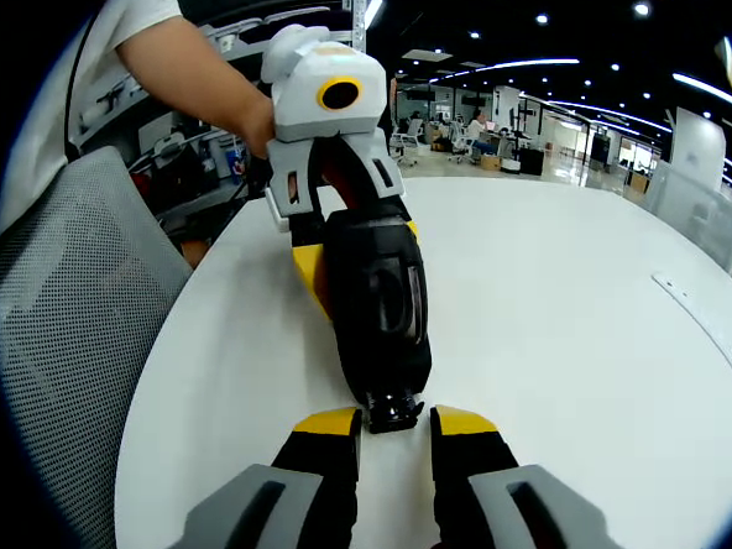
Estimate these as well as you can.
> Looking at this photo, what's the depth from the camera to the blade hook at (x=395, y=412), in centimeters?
10.9 centimeters
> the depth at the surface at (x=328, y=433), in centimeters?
7.9 centimeters
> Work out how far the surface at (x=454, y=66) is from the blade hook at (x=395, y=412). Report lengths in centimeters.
676.4 centimeters
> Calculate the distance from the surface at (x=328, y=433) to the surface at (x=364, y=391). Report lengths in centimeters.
4.1 centimeters
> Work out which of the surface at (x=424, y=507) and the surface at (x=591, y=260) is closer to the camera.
The surface at (x=424, y=507)
